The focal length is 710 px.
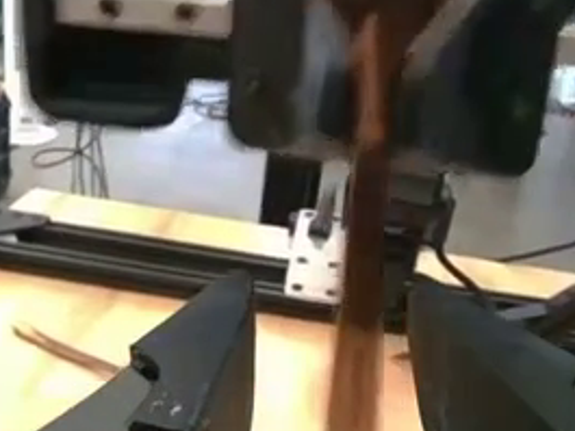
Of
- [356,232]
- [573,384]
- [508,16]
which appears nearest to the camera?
[573,384]

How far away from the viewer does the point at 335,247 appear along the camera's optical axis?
0.693 meters

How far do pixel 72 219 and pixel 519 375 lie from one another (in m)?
0.687

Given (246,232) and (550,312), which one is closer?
(550,312)

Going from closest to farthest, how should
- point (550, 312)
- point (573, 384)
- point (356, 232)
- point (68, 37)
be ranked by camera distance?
1. point (573, 384)
2. point (356, 232)
3. point (68, 37)
4. point (550, 312)

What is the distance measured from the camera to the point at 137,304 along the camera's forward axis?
604 millimetres

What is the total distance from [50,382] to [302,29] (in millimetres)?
411

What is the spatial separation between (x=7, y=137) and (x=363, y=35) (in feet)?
9.529

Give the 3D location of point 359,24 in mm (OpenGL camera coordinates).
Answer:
(10, 26, -96)

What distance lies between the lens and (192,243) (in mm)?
680

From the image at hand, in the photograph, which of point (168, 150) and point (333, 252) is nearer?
point (333, 252)

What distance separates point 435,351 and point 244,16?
0.314 ft

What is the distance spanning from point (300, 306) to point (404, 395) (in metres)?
0.124

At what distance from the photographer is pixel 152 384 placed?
70 millimetres

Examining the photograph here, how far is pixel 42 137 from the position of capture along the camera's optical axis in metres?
3.254

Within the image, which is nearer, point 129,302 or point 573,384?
point 573,384

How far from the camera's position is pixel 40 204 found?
0.741m

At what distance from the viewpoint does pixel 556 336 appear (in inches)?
23.69

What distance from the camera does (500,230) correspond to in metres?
2.912

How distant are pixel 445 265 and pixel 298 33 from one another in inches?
20.76

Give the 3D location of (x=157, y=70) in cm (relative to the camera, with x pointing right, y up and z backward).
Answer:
(-3.5, 4.0, -19.0)

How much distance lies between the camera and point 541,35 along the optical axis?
151mm

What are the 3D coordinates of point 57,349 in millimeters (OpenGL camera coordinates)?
(-172, -100, -528)
